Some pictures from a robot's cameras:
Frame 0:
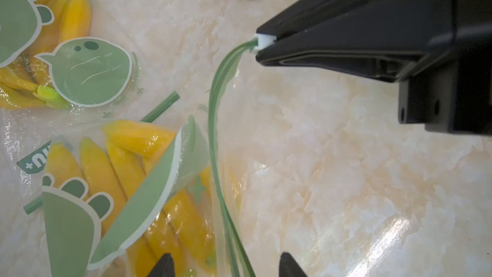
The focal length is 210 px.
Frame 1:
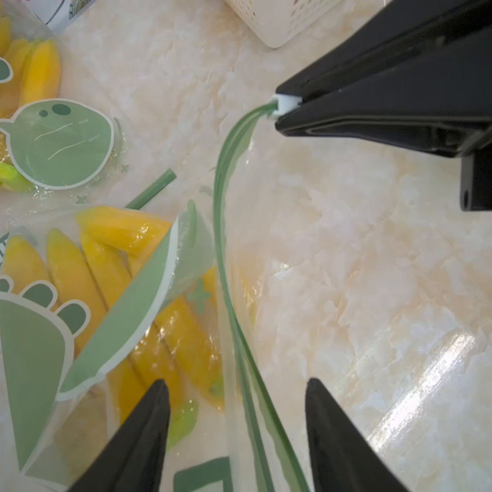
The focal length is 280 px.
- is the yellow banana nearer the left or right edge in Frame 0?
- Left
